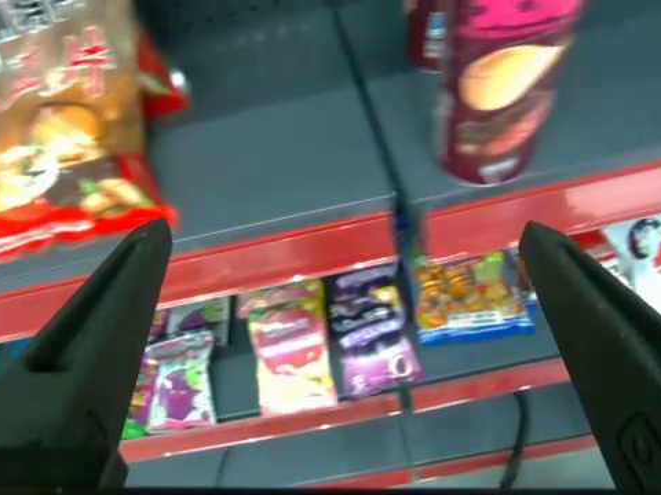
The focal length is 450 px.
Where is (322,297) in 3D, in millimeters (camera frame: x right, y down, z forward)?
(-12, 80, 707)

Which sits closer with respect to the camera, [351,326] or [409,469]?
[351,326]

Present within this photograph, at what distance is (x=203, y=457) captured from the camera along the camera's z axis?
949 millimetres

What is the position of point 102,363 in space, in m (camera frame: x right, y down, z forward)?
(-0.042, 0.022, 0.083)

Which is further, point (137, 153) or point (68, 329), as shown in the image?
point (137, 153)

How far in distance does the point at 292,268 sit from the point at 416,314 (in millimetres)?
376

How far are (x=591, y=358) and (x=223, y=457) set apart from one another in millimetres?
989

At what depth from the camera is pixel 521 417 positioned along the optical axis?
0.924 meters

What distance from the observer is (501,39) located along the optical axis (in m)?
0.221

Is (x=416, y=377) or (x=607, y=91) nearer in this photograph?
(x=607, y=91)

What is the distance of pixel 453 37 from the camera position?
0.797ft

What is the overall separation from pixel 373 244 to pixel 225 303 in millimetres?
476

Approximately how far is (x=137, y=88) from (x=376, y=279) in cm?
45.6

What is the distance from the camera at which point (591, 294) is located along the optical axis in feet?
0.318

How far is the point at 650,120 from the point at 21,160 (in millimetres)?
428

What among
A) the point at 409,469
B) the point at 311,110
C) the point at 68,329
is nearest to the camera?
the point at 68,329

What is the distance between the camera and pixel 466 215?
0.299 metres

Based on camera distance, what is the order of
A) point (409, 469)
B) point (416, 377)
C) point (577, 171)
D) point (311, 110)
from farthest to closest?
point (409, 469), point (416, 377), point (311, 110), point (577, 171)

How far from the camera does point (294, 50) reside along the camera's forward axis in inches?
17.13

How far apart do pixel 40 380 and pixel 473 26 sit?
23.3 centimetres

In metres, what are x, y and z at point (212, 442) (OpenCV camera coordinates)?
(-0.170, 0.282, 0.647)

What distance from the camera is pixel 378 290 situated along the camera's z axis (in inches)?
27.45

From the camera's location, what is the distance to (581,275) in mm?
103
